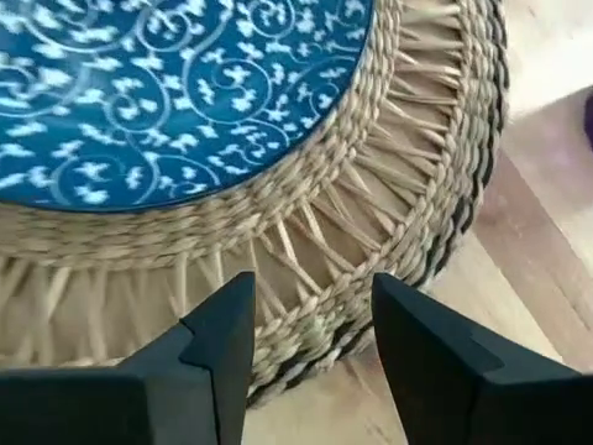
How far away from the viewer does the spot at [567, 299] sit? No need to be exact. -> about 0.20m
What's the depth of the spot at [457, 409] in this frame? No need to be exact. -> about 0.06m
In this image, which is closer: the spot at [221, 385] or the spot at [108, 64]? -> the spot at [221, 385]
